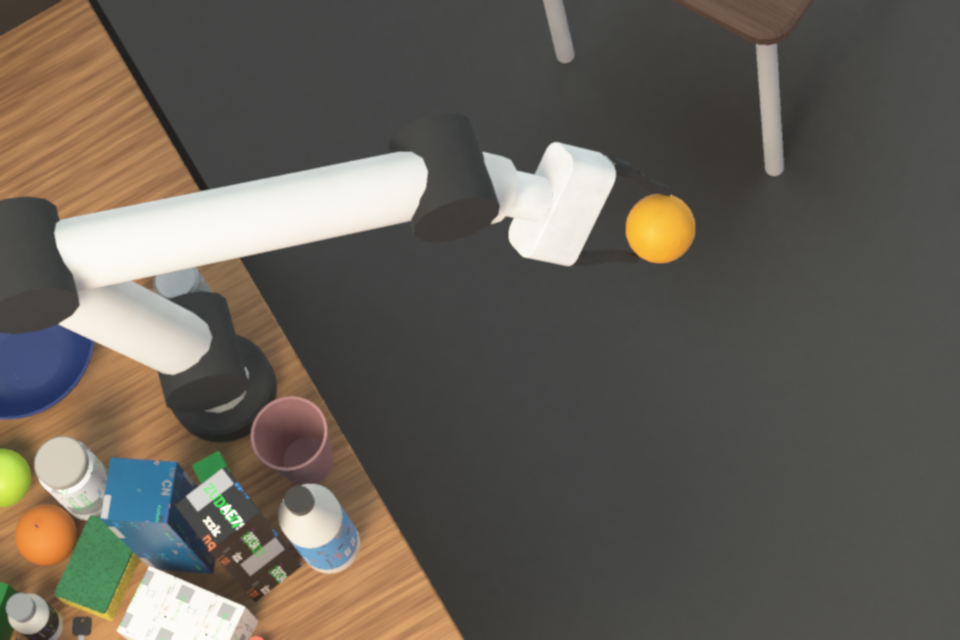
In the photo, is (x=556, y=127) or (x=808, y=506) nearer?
(x=808, y=506)

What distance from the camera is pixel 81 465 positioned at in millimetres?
2683

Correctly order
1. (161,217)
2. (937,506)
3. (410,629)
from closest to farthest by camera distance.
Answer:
(161,217) < (410,629) < (937,506)

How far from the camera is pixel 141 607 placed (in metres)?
2.682

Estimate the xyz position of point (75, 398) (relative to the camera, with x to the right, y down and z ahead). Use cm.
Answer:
(-46.8, 9.1, 285.3)

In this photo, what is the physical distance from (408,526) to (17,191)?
0.910 meters

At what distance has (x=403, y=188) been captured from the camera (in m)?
2.522

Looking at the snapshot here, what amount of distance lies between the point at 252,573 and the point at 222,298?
304 mm

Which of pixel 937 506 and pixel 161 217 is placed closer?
pixel 161 217

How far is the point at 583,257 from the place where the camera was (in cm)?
271.2

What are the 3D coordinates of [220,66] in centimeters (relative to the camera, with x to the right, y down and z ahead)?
(-41.3, -40.4, 392.2)

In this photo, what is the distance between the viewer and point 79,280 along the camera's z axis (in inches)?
94.40

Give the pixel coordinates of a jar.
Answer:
(72, 475)

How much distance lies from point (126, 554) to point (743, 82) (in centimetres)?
145.8

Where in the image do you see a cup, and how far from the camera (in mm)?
[293,440], 2790 mm

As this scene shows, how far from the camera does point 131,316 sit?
251.9cm

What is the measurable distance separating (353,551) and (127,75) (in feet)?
2.239

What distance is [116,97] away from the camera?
2987mm

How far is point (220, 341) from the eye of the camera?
105.11 inches
